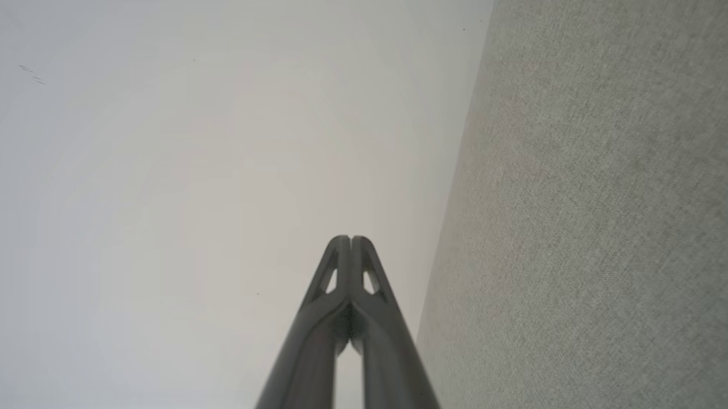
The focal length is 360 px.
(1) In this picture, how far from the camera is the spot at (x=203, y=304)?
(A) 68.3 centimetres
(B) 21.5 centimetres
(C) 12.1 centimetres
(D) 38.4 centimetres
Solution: A
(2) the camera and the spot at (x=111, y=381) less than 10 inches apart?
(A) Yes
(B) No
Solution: B
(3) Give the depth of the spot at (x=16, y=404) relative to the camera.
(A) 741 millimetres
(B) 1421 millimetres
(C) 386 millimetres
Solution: A
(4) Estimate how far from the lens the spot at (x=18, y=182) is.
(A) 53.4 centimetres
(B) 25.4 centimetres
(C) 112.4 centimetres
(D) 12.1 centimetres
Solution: A
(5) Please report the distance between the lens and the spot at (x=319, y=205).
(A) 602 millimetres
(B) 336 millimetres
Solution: A
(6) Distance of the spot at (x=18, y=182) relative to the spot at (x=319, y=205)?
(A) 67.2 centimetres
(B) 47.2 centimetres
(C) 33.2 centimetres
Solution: B
